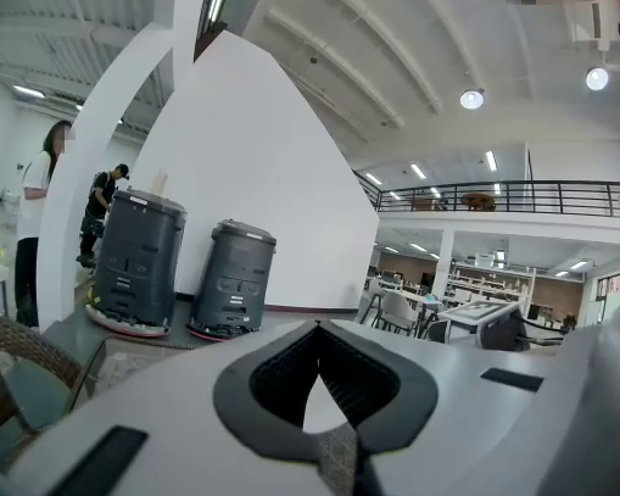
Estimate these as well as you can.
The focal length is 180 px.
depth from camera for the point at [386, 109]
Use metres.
about 4.583 metres
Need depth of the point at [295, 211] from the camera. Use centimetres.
about 245.5 centimetres
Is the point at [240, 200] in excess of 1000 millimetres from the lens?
yes
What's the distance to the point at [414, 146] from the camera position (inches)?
about 192.7 inches
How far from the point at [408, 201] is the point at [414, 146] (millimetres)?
about 1840 millimetres
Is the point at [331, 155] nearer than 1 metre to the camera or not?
no
